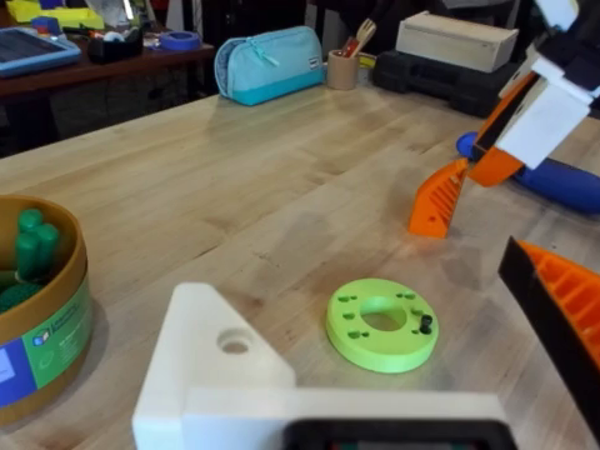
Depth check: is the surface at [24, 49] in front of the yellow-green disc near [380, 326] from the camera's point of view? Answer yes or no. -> No.
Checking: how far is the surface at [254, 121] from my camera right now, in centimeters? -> About 68.9 cm.
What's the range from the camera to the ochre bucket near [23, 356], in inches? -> About 10.3 in.
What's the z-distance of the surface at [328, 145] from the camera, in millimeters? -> About 643 mm.
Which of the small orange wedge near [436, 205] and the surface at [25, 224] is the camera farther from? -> The small orange wedge near [436, 205].
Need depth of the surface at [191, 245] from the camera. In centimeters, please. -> About 44.5 cm.
